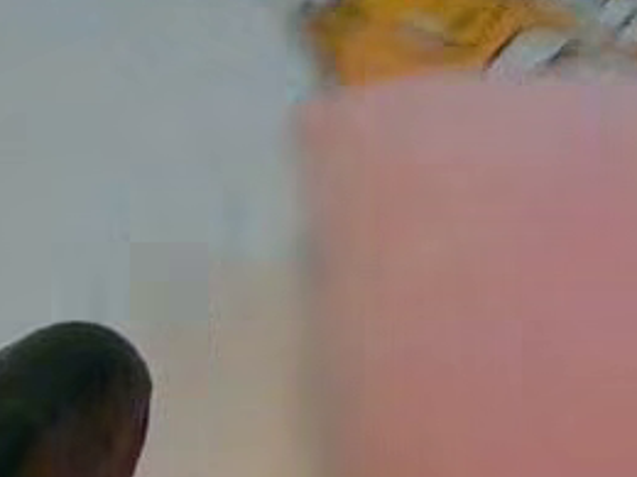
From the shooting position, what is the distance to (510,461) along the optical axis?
0.22 meters

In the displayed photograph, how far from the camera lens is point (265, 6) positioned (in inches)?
27.41

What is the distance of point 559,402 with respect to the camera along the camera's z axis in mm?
228

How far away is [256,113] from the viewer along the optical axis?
1.881 ft

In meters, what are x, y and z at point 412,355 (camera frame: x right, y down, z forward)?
(0.026, 0.032, 0.269)

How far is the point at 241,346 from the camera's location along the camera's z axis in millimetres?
412

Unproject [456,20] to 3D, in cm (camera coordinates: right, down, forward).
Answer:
(9.4, -14.5, 67.1)

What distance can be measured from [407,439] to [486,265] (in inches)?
2.21

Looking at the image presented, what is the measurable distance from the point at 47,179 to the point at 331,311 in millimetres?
230

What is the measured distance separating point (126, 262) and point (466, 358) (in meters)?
0.23

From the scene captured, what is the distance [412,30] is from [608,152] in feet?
1.17

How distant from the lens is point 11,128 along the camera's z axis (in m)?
0.54

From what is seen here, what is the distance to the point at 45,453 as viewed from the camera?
7.7 cm

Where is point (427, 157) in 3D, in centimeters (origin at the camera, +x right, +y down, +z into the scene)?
(3.7, -2.7, 33.6)

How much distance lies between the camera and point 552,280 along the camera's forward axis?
263 mm

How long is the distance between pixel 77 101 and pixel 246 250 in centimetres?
16.3

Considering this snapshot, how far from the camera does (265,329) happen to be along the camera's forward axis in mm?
421

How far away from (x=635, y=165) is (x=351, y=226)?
0.10m
